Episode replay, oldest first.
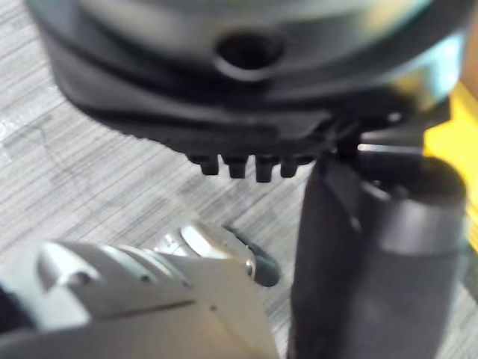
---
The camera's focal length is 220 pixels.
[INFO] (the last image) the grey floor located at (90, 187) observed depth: 57 centimetres.
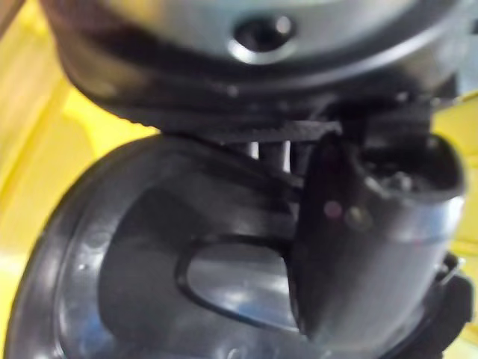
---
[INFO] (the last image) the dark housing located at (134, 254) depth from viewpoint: 7 centimetres.
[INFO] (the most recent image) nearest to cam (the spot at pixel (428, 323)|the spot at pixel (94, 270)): The spot at pixel (94, 270).
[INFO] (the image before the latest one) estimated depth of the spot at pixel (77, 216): 56 centimetres.
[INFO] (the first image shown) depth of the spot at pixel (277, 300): 60 centimetres.
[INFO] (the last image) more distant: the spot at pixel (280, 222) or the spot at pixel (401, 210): The spot at pixel (280, 222).
